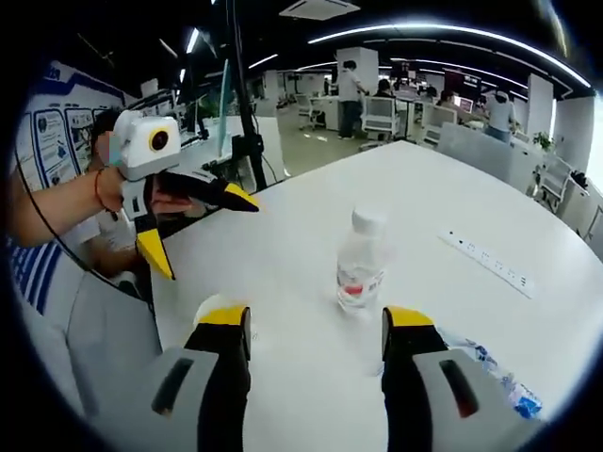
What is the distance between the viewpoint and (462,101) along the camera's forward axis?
1.96 meters

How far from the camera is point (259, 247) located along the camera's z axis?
1.285 feet

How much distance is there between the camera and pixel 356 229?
0.18m

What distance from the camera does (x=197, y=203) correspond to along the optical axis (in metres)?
0.23

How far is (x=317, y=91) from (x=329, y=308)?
559.2 centimetres

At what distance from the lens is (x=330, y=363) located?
209mm

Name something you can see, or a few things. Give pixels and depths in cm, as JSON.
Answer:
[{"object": "bottle upright mid-table", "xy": [362, 264], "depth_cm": 18.9}]

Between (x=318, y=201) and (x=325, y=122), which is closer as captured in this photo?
(x=318, y=201)

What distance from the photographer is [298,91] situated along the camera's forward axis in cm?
462.0

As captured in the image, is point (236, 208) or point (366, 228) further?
point (236, 208)

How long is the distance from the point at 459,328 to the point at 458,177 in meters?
0.59

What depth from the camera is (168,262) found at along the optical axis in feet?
0.41

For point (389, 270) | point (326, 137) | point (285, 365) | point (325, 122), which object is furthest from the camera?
point (325, 122)

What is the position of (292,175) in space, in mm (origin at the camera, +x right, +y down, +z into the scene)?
(-234, -547, 2386)

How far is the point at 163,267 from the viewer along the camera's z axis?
0.387 feet

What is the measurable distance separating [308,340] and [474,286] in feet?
0.99

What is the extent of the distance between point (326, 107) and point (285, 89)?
1.68 metres

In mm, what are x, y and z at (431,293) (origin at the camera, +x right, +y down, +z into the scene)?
(196, 120, 269)
